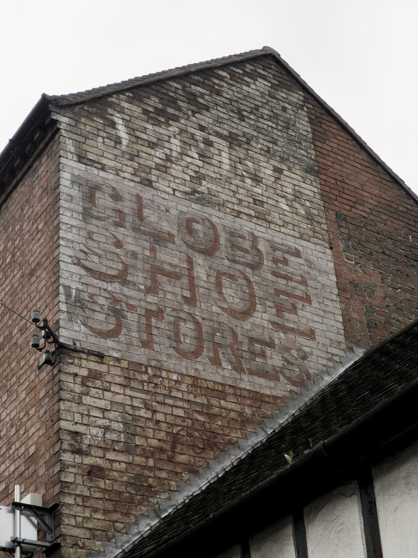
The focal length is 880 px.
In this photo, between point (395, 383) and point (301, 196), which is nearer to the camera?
point (395, 383)

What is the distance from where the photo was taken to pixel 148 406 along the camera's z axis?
10547mm

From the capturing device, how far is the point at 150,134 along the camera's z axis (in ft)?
41.7

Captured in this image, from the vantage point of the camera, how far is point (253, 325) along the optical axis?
39.7ft

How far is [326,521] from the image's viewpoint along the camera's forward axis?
7074 mm

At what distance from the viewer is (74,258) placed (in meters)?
11.0

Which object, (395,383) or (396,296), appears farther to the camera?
(396,296)

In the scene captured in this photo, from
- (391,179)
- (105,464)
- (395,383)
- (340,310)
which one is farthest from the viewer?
(391,179)

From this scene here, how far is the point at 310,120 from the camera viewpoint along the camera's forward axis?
15.1m

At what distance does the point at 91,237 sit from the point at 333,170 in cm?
520

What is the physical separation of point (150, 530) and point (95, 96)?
237 inches

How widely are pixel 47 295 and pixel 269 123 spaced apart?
17.7ft

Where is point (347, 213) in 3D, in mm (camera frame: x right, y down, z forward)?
(2267, -1077, 14453)

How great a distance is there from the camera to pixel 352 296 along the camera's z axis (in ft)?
44.4

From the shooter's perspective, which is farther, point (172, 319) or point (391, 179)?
point (391, 179)

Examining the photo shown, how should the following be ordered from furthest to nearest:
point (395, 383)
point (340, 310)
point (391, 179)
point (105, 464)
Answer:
point (391, 179), point (340, 310), point (105, 464), point (395, 383)

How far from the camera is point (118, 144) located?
1228 cm

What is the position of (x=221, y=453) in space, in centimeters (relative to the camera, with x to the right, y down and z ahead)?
(15, 214, 1083)

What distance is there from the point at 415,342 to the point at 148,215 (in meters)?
4.15

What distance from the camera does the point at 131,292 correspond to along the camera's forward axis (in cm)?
1120

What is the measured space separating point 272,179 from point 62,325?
483 cm

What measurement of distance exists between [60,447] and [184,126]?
5.57m

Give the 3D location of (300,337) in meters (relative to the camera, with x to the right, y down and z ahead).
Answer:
(1.30, 0.83, 12.48)
